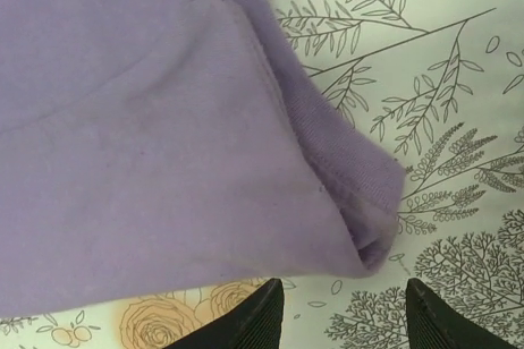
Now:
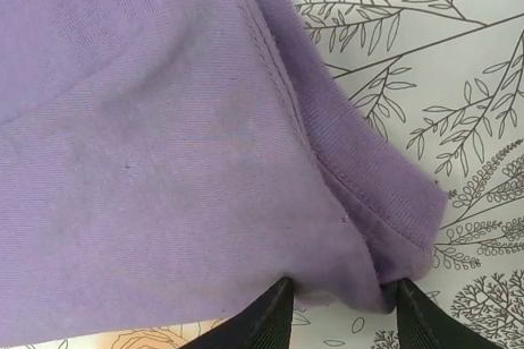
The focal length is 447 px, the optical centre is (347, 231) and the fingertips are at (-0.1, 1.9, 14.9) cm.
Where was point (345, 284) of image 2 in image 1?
[326, 252]
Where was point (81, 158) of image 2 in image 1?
[105, 146]
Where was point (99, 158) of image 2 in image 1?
[120, 145]
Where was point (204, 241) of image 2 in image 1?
[205, 215]
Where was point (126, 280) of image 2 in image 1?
[139, 251]
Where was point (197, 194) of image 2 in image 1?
[200, 174]
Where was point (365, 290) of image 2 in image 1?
[344, 257]
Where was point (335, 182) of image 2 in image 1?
[313, 162]
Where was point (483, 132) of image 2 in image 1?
[431, 117]
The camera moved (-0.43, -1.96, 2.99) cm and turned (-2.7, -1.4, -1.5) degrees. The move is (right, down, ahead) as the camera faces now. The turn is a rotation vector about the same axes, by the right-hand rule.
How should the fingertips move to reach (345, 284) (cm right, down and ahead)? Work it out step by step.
Same point in image 1: (326, 252)
Lens distortion: small
Corrected for the turn = (326, 252) rotated by (2.7, 1.4, 1.5) degrees = (337, 230)
Parallax in y = 230 - 284 = -54 px
Pixels from centre = 230 - 231 = -1 px
Depth = (focal length * move down - pixels from centre * move ahead) / parallax = (447 * (-1.96) - (-1) * 2.99) / (-54) = (-876.12 - (-2.99)) / (-54) = -873.13 / (-54) = 16.2 cm
Right of the camera = (x - centre x) * depth / focal length = (345 - 347) * 16.2 / 447 = -0.1 cm
Down from the camera = (y - centre y) * depth / focal length = (284 - 231) * 16.2 / 447 = 1.9 cm
From the fingertips = (right, down, depth) - fingertips = (-0.1, 1.9, 16.2) - (-0.1, 1.9, 14.9) = (0.0, 0.0, 1.3) cm
Between the fingers? maybe
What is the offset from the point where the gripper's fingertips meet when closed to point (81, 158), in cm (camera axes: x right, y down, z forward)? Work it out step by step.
Same point in image 1: (105, 146)
Lens distortion: small
Corrected for the turn = (105, 146) rotated by (2.7, 1.4, 1.5) degrees = (119, 119)
Parallax in y = 119 - 158 = -39 px
Pixels from centre = 119 - 231 = -112 px
Depth = (focal length * move down - pixels from centre * move ahead) / parallax = (447 * (-1.96) - (-112) * 2.99) / (-39) = (-876.12 - (-334.88)) / (-39) = -541.24 / (-39) = 13.9 cm
Right of the camera = (x - centre x) * depth / focal length = (81 - 347) * 13.9 / 447 = -8.3 cm
Down from the camera = (y - centre y) * depth / focal length = (158 - 231) * 13.9 / 447 = -2.3 cm
From the fingertips = (right, down, depth) - fingertips = (-8.3, -2.3, 13.9) - (-0.1, 1.9, 14.9) = (-8.2, -4.2, -1.0) cm
Between the fingers? no
